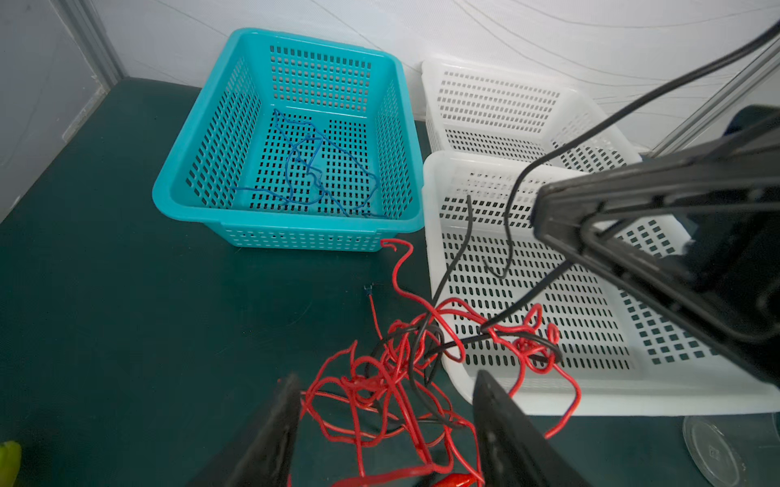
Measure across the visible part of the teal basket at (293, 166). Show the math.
Actual size ≈ 26.3 cm
Opposite edges: (178, 135), (418, 144)
Apparent size = √((418 - 178)² + (144 - 135)²) = 240 px
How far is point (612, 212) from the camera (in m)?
0.08
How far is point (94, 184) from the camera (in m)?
0.35
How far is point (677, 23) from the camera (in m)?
0.47
